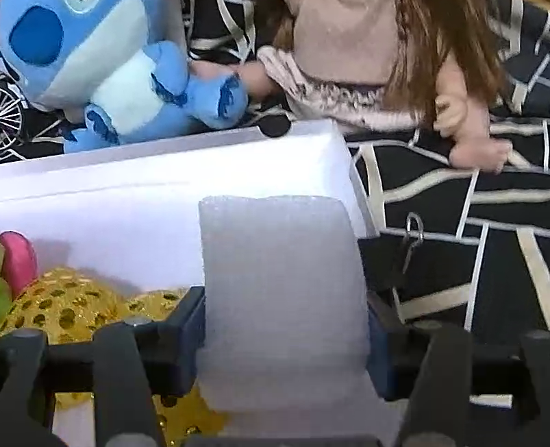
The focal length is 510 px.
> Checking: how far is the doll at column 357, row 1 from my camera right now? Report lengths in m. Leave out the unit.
0.321
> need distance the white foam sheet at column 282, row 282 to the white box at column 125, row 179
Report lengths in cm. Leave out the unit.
20.8
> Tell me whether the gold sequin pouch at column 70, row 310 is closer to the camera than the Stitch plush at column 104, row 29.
yes
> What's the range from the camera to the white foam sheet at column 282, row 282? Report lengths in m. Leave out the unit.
0.146
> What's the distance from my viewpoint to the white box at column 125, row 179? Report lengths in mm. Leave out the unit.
322
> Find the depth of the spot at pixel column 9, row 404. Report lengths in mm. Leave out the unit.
70
